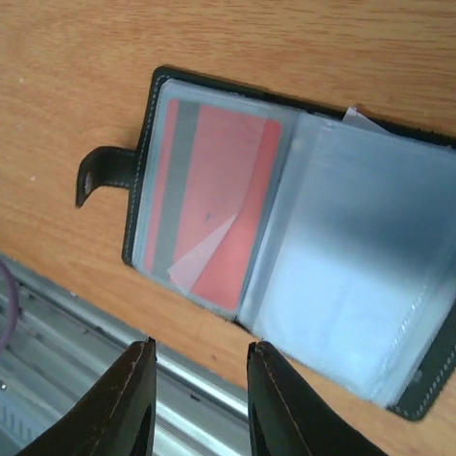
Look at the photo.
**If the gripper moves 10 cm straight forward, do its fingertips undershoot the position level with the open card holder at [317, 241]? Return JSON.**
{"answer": false}

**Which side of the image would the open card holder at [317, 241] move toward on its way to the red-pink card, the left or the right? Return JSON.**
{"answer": "left"}

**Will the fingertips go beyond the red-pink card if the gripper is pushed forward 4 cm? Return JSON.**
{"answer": false}

